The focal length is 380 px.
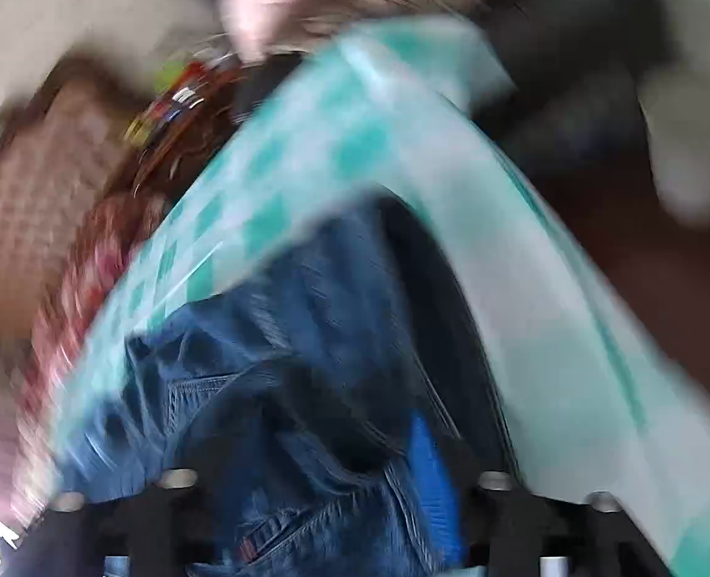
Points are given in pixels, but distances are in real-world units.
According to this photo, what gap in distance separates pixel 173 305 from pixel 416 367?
12.95 inches

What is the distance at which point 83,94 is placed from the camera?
1.04 m

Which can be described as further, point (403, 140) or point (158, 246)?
point (158, 246)

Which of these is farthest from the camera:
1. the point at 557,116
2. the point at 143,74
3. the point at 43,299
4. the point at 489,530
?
the point at 43,299

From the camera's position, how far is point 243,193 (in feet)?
1.25

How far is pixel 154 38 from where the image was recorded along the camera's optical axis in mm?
1047

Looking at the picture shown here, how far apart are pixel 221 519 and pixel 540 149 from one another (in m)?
0.75

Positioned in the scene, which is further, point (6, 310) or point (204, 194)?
point (6, 310)

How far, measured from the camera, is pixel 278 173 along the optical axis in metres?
0.34

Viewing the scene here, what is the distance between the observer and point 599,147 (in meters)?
0.64

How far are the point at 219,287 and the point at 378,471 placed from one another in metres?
0.24

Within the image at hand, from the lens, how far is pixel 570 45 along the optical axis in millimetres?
457

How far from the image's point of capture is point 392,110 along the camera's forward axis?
10.54 inches

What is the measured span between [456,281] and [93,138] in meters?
1.61

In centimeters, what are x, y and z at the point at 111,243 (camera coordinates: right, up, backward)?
(-83.5, 16.9, -112.0)

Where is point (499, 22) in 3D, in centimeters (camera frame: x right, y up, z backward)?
(23.3, 42.5, -46.5)

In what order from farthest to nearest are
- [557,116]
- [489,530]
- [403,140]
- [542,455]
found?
[557,116], [403,140], [542,455], [489,530]

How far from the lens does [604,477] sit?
0.341 ft

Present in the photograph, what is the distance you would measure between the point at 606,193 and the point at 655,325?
323 millimetres

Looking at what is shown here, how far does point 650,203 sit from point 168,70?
1.50m

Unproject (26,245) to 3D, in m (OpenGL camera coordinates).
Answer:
(-1.696, 0.262, -1.428)

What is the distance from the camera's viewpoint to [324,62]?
39.9cm

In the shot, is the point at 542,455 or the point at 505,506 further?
the point at 542,455
